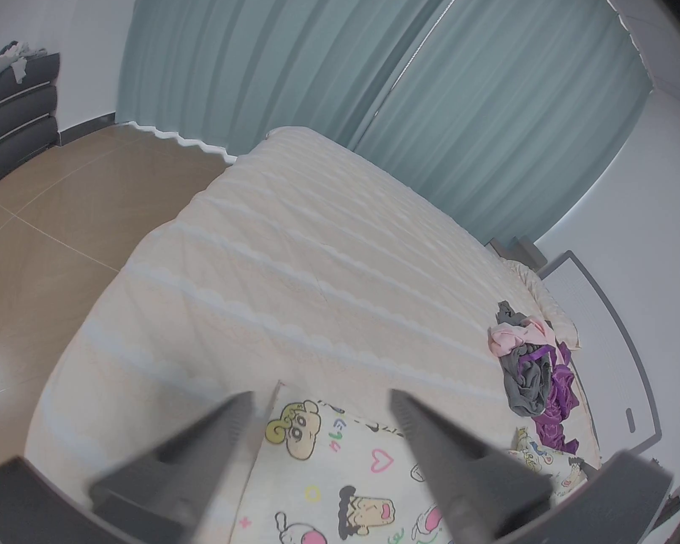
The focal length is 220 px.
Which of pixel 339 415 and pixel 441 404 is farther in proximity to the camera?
pixel 441 404

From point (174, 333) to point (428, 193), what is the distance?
1.55 m

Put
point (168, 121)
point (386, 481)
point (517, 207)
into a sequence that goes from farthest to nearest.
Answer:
point (517, 207), point (168, 121), point (386, 481)

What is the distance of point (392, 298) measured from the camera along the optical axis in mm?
325

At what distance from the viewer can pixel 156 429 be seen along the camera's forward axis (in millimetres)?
93

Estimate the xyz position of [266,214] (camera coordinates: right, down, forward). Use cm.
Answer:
(-10.7, -8.5, 30.6)

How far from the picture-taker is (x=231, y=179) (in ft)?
1.10

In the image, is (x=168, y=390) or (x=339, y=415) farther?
(x=339, y=415)

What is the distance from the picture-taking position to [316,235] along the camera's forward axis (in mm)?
332

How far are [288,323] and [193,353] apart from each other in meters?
0.09

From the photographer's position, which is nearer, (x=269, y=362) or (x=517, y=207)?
(x=269, y=362)

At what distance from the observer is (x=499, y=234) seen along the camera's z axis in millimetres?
1635

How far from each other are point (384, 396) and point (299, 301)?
13.5 cm

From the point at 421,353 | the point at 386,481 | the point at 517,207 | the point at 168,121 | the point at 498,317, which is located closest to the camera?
the point at 386,481

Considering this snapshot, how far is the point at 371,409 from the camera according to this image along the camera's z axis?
18.7cm

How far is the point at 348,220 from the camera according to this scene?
0.42 m

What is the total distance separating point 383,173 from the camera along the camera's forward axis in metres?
0.92

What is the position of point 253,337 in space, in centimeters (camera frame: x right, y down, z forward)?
(-7.5, 5.7, 17.8)

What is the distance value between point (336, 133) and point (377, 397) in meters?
1.33

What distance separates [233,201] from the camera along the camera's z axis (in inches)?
11.41

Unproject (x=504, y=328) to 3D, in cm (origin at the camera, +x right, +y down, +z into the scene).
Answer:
(36.9, 12.1, 41.7)

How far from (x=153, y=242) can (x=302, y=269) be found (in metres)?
0.18

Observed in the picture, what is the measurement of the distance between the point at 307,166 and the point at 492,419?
2.109 feet
